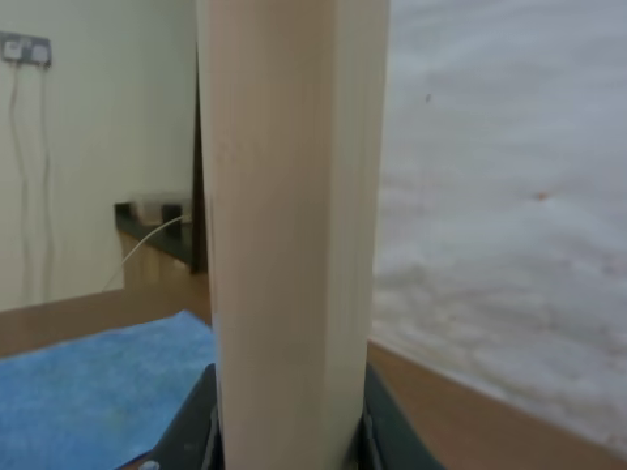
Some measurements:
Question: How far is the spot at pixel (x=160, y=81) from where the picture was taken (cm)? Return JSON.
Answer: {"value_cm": 174.9}

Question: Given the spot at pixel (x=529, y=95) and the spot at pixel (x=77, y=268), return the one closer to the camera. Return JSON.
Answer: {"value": "spot at pixel (x=529, y=95)"}

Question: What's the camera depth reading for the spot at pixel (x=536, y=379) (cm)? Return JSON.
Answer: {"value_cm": 49.3}

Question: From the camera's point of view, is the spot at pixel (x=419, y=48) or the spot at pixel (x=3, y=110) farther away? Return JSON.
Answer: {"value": "spot at pixel (x=3, y=110)"}

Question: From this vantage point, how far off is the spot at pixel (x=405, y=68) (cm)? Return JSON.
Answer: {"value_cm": 59.0}

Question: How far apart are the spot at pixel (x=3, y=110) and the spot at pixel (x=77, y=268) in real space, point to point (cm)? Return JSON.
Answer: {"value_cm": 63.5}

